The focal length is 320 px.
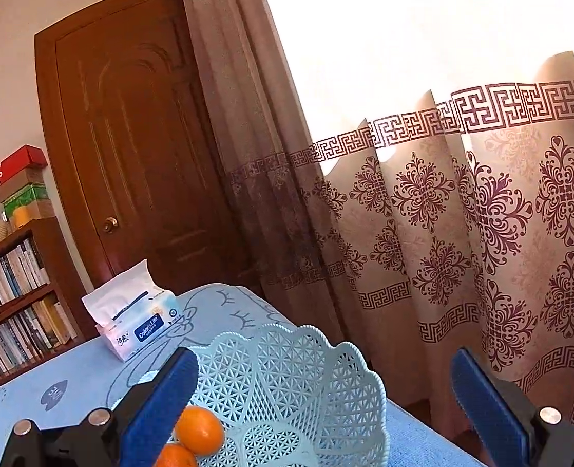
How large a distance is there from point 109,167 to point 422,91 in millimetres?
1291

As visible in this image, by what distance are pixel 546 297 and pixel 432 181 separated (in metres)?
0.29

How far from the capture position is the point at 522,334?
31.1 cm

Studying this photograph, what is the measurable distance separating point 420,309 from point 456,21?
1.687 ft

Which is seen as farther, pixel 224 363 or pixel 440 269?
pixel 440 269

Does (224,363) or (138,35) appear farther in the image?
(138,35)

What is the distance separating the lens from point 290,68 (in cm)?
70.4

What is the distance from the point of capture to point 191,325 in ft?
1.38

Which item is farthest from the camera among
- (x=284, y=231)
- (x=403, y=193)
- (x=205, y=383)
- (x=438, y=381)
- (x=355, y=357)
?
(x=284, y=231)

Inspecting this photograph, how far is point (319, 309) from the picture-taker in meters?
1.10

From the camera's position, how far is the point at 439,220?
0.54 m

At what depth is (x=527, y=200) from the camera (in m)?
0.28

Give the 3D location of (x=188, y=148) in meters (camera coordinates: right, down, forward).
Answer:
(-0.449, -0.387, 1.353)

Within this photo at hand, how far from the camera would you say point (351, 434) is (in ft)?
0.53

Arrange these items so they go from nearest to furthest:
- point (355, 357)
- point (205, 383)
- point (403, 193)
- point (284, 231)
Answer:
1. point (355, 357)
2. point (205, 383)
3. point (403, 193)
4. point (284, 231)

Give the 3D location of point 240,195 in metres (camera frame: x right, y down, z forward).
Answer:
(-0.172, -0.139, 1.140)

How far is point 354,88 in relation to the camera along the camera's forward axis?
66.8cm

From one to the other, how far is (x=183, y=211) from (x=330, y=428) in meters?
1.31

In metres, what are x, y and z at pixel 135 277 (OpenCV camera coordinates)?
(-0.238, 0.063, 0.451)

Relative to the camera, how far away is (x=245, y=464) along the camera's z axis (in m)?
0.18

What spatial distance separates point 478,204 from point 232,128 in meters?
0.87

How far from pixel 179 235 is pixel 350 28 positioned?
1104 millimetres

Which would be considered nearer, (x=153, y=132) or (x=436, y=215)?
(x=436, y=215)
